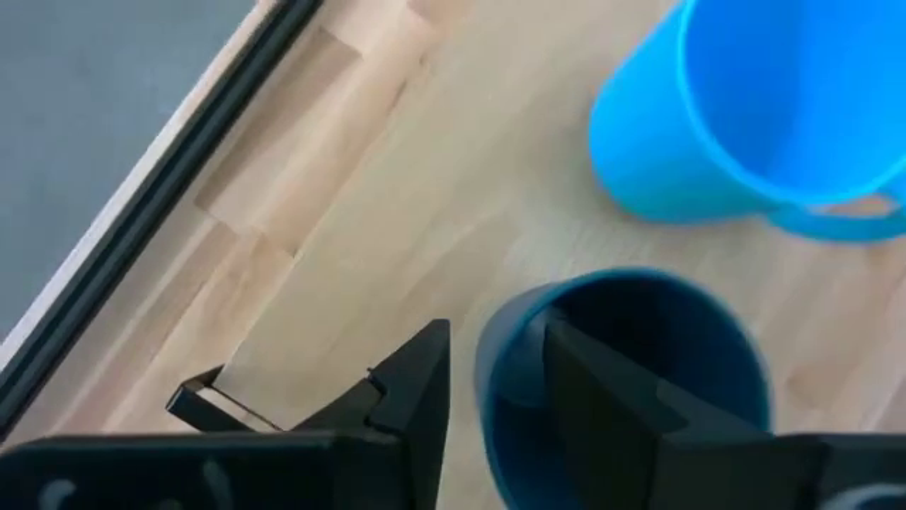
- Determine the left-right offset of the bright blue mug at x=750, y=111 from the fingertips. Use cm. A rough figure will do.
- right by 12 centimetres
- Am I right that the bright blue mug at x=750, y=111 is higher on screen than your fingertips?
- yes
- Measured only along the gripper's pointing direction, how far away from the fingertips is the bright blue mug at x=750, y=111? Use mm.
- 110 millimetres
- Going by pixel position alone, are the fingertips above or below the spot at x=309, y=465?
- above
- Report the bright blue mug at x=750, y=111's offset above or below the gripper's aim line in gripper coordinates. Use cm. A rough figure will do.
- up by 5 centimetres
